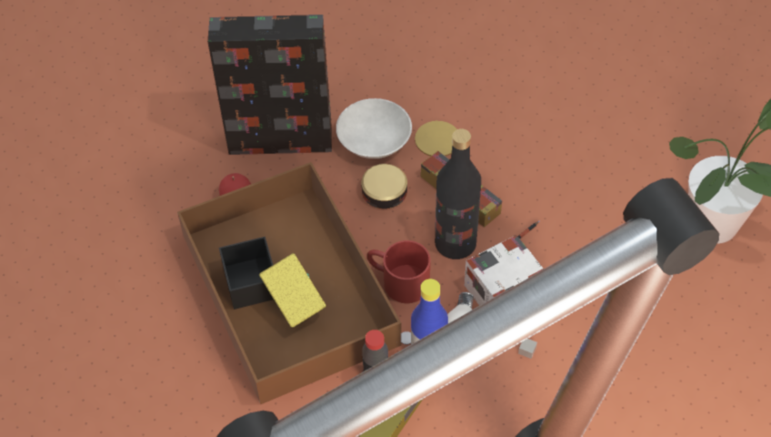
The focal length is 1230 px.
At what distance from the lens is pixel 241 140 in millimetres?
2321

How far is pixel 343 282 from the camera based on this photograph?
2.177 metres

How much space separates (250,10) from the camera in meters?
2.583

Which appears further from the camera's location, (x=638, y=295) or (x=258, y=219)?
(x=258, y=219)

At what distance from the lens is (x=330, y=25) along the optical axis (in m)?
2.553

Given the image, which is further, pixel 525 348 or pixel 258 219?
pixel 258 219

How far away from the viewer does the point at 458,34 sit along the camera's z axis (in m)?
2.534

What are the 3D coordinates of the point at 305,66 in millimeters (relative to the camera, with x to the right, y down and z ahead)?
(-140, -266, 2160)

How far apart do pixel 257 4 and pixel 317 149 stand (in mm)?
428

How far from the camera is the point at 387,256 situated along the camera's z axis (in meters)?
2.138

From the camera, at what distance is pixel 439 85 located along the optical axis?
8.046 feet

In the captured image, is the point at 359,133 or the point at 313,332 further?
the point at 359,133

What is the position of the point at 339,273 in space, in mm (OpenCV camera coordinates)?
(-82, 98, 2189)

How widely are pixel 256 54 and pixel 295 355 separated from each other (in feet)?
1.721

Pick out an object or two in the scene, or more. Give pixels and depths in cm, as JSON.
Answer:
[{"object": "block", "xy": [527, 348], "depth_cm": 207.5}, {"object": "box", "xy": [272, 83], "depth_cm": 219.3}]

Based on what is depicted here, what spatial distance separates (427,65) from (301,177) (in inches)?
15.89

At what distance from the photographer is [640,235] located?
1387mm

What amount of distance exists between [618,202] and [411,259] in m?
0.411
